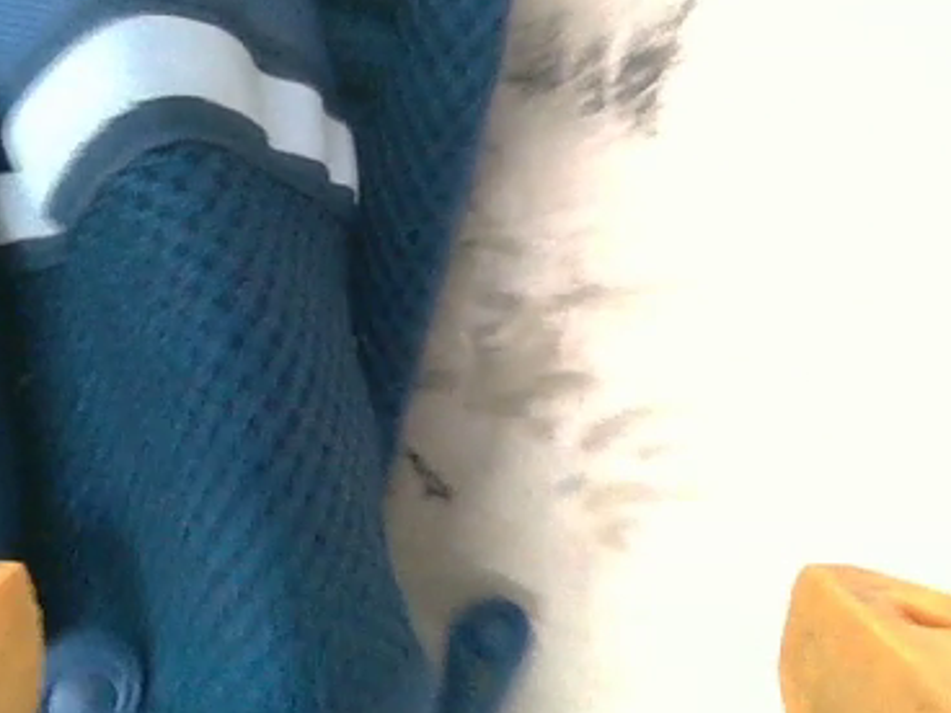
Q: Test item: indicate whether the bag @ (228, 461) is located left or right of the gripper. Reply in plain English.
A: Relative to my fingers, the bag @ (228, 461) is on my left.
Q: Is the gripper going to be short of the bag @ (228, 461) even after moving 40 millimetres in the direction it points? (Y/N)
A: N
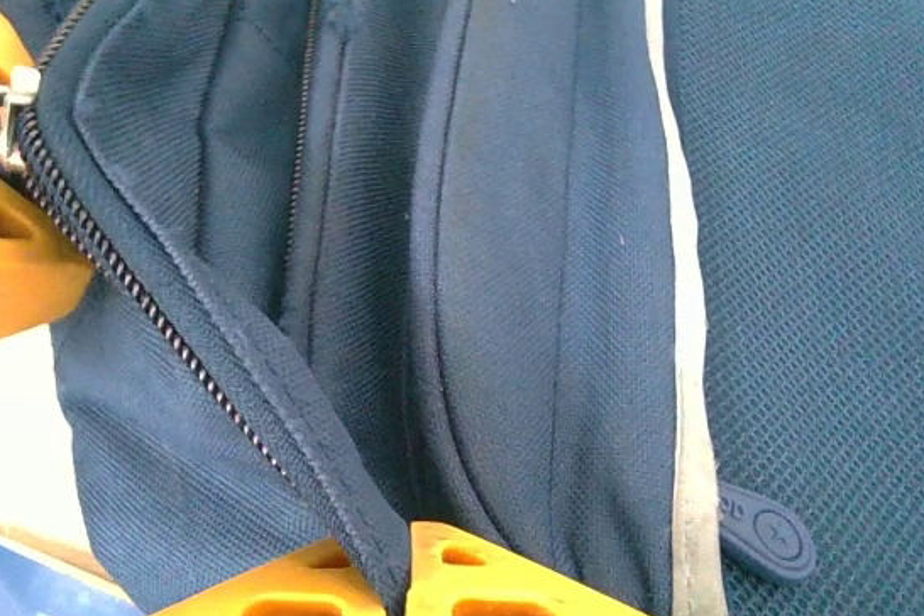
Q: Test item: indicate whether the zipper teeth @ (149, 298) is located left or right of the gripper. Reply in plain English.
A: Relative to my fingers, the zipper teeth @ (149, 298) is on my left.
